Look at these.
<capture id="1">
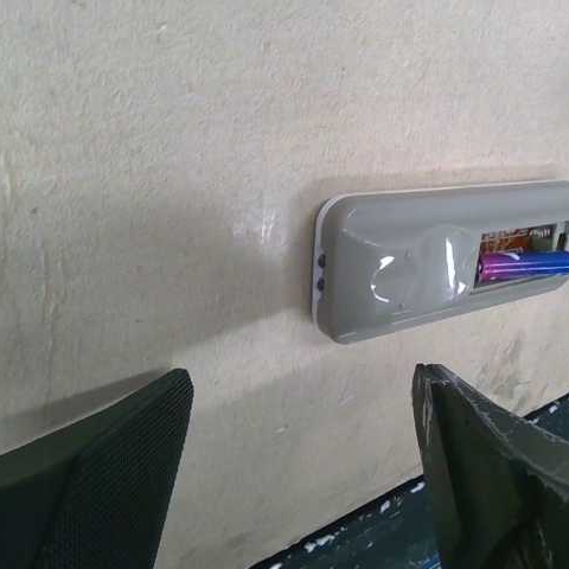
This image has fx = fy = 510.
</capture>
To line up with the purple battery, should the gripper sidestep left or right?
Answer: right
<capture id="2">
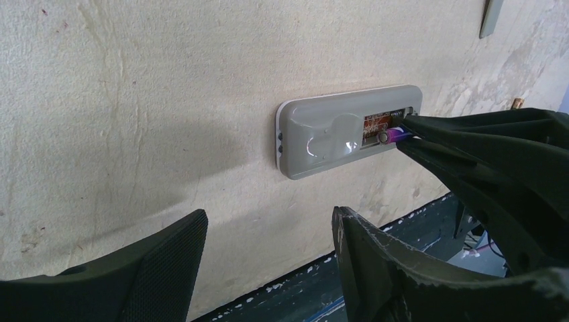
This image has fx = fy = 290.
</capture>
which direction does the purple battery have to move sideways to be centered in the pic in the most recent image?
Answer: left
